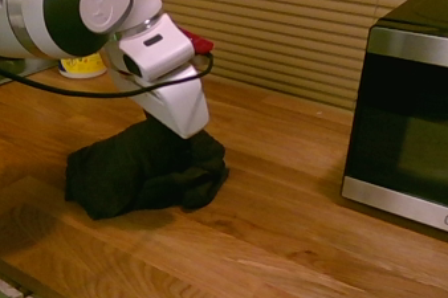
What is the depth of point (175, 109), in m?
0.565
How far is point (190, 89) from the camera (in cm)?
56.6
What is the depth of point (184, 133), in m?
0.585
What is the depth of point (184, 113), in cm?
57.2
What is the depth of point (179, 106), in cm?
56.6
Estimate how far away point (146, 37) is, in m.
0.565
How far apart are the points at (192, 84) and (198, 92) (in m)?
0.011
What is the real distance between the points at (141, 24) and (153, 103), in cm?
9.8
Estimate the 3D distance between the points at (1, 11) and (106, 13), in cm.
9.6
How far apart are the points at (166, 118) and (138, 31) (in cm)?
10.3
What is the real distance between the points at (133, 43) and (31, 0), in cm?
13.0
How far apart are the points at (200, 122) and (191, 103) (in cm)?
2.6
